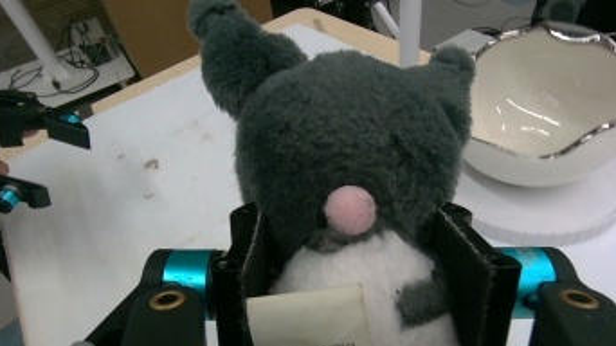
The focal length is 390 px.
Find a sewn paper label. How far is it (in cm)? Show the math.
Location: (310, 334)
Endpoints: (255, 345), (367, 331)
Span in the image = sqrt((367 - 255)**2 + (345 - 331)**2) = 113 px
True span ~ 2.0 cm
Distance = focal length * true span / span in the image = 390 * 2.0 / 113 = 6.9 cm
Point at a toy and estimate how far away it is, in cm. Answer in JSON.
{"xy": [355, 125], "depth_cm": 7.8}
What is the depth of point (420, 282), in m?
0.078
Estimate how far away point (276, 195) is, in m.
0.083
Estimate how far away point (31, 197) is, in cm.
30.6
